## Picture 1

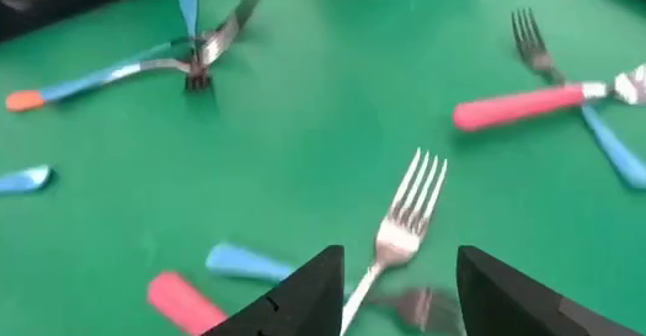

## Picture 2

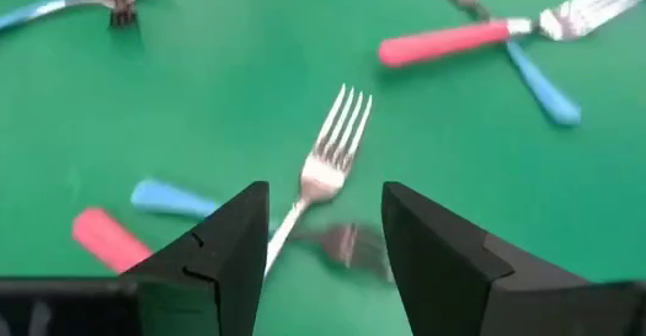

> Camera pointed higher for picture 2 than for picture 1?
no
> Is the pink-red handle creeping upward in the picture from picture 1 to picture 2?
yes
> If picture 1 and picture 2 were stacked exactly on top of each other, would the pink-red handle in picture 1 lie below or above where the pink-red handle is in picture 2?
below
